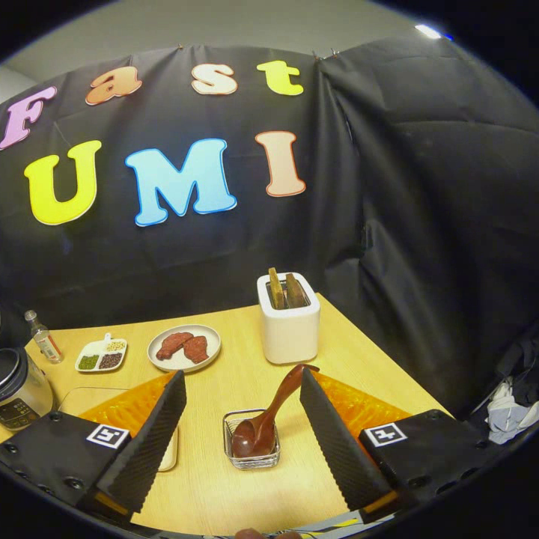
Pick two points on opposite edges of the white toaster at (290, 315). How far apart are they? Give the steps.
Actual size ≈ 12.1 cm
Edges: (262, 318), (320, 312)
Apparent size = √((320 - 262)² + (318 - 312)²) = 58 px
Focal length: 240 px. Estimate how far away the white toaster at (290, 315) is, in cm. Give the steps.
Distance = focal length × actual size / apparent size = 240 × 12.1 / 58 = 50.1 cm
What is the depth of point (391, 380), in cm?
39.6
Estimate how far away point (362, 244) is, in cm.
92.3
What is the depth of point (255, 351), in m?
0.586
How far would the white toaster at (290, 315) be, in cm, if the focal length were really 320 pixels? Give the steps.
Distance = focal length × actual size / apparent size = 320 × 12.1 / 58 = 66.8 cm
